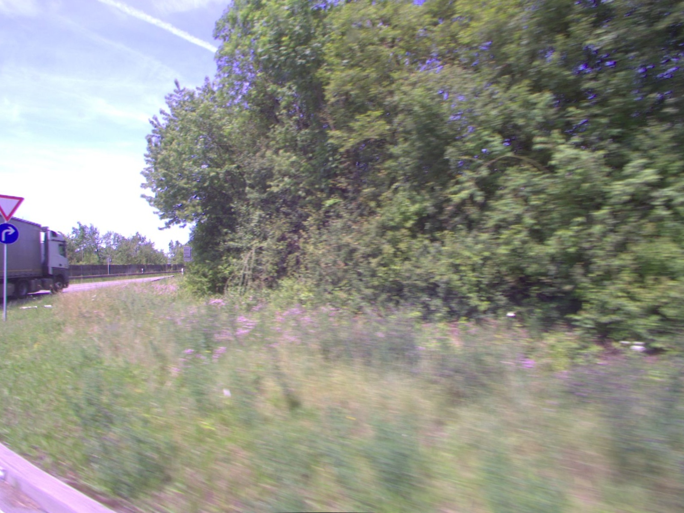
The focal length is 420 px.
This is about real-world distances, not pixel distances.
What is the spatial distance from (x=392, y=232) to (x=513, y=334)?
376 cm

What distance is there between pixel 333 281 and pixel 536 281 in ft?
17.3

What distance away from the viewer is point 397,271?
388 inches

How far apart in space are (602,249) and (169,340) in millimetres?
7124

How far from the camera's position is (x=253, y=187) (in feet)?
63.0

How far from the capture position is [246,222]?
54.2 feet

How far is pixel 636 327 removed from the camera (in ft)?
21.2

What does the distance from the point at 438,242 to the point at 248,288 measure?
21.9ft

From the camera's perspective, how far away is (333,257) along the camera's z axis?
11430 millimetres

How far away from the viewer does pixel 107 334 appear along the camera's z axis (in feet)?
23.2

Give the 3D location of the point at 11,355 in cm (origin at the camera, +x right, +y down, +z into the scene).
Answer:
(-513, 148, 627)

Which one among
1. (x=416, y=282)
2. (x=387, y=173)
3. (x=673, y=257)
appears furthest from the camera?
(x=387, y=173)

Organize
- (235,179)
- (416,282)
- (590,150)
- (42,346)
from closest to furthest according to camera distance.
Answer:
(42,346), (590,150), (416,282), (235,179)

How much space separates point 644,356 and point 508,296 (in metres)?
3.37

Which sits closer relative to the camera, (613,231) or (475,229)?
(613,231)

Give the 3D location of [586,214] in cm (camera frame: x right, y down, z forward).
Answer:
(407, -68, 721)

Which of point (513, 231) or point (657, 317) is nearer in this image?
point (657, 317)

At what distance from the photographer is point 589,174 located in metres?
6.94

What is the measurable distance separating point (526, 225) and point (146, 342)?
693 centimetres

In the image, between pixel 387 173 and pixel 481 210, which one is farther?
pixel 387 173

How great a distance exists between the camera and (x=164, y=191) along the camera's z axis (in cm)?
1763

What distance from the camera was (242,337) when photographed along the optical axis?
6501 millimetres

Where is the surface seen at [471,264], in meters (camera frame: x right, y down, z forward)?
(2.62, 0.17, 8.64)
